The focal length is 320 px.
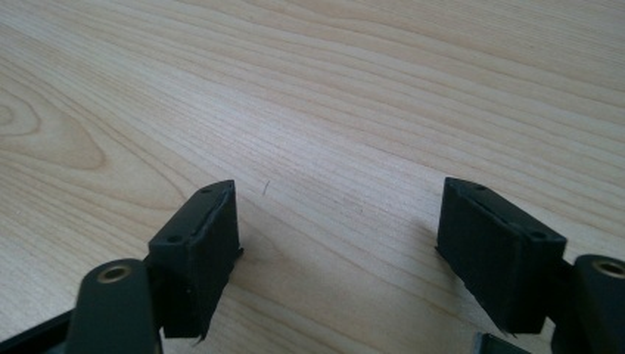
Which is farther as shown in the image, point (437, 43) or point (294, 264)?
point (437, 43)

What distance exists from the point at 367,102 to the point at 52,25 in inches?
6.66

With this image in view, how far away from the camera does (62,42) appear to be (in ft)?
0.527

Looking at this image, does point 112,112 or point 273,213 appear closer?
point 273,213

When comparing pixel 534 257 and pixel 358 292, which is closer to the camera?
pixel 534 257

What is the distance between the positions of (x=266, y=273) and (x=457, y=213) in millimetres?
60

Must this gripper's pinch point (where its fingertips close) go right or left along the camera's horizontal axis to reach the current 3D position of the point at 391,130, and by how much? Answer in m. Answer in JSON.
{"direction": "right", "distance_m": 0.024}

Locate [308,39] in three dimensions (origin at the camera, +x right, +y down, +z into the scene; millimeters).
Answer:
(-2, -69, 161)

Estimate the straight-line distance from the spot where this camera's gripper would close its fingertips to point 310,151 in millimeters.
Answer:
24

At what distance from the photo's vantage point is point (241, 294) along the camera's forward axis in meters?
0.100

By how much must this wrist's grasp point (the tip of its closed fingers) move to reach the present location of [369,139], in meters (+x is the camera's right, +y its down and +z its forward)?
(0.014, -0.022, 0.018)

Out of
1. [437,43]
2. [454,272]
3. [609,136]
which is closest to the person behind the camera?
[454,272]

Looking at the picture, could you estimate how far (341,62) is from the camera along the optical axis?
15.2 cm

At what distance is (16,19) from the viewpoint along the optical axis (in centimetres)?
16.9

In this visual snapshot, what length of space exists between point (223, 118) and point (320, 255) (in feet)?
0.232

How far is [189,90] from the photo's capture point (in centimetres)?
14.3

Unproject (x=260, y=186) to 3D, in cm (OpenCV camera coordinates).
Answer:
(-1.9, 0.4, 11.9)

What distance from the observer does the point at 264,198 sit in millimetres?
117

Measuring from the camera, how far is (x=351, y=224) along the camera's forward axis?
11.2 cm

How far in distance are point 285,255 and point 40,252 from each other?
0.081 meters

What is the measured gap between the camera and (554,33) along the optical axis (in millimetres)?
163

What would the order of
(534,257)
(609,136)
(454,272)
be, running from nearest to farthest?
(534,257)
(454,272)
(609,136)

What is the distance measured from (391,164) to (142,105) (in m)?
0.109

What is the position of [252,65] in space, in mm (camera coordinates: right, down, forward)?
(-28, -53, 151)

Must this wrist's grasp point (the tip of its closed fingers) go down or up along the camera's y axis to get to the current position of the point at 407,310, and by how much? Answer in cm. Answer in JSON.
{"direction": "down", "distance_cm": 3.4}

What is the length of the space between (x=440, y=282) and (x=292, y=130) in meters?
0.078

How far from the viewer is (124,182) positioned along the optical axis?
120mm
